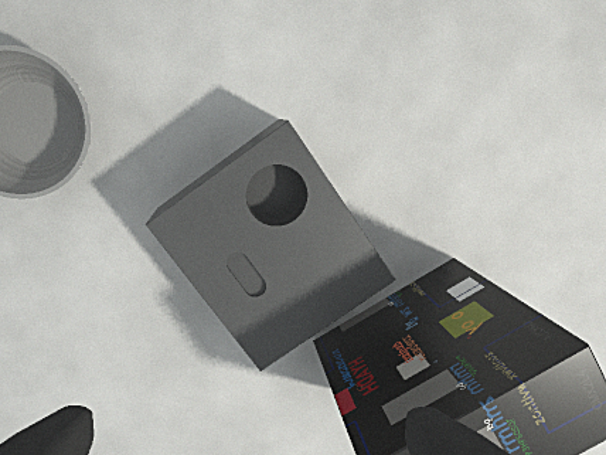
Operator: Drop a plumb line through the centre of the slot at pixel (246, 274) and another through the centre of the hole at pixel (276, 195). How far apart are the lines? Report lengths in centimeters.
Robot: Around 4.6 cm
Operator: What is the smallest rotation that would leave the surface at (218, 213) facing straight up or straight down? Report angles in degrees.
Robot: Around 0 deg
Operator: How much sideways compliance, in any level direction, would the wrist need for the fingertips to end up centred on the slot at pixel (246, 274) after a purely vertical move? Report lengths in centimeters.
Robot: Around 2.0 cm
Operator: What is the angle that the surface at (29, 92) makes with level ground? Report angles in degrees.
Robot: Around 0 deg
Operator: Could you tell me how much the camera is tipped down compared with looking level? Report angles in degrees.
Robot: Around 77 deg
